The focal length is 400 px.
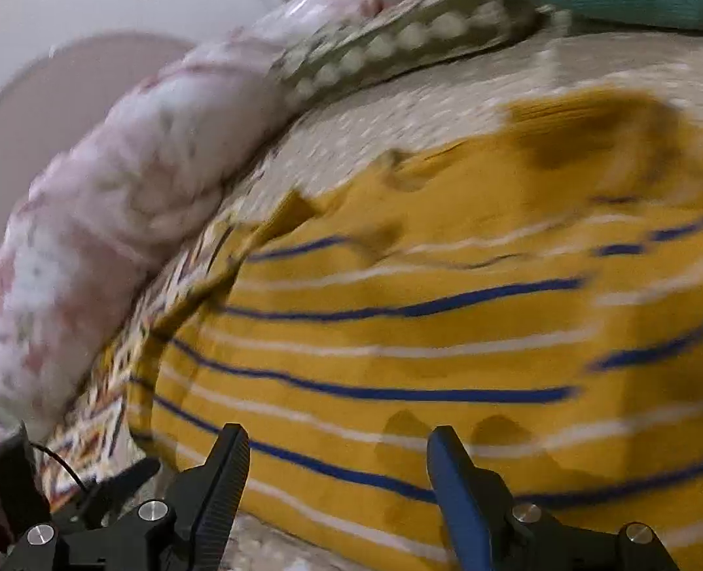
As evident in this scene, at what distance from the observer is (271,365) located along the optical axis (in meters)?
0.23

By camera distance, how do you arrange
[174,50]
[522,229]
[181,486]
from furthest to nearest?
[174,50]
[522,229]
[181,486]

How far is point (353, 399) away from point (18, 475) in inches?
7.73

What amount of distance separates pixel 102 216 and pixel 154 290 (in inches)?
5.40

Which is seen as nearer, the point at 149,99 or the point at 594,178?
the point at 594,178

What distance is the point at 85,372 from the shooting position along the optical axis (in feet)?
1.69

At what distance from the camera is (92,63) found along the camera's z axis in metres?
1.14

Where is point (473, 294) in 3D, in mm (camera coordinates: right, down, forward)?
(48, 3, 152)

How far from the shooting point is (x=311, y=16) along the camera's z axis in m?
0.82

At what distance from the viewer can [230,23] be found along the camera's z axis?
1647mm

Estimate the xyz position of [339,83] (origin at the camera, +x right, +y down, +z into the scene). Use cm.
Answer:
(-1.6, -30.6, 55.4)

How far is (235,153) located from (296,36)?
296 mm

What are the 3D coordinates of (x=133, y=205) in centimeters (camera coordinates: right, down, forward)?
(-31.1, -12.2, 51.2)

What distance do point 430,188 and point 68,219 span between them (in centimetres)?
51.4

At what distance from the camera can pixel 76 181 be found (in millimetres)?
471

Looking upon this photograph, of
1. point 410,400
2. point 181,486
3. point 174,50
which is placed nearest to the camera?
point 181,486

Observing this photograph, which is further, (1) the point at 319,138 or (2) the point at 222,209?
(2) the point at 222,209

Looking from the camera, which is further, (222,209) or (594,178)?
(222,209)

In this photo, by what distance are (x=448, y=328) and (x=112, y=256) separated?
54.7 centimetres

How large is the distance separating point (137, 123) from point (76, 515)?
53.2 centimetres

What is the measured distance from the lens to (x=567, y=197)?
174mm

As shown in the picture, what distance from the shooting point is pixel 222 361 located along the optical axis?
0.26 m

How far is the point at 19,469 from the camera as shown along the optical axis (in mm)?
150
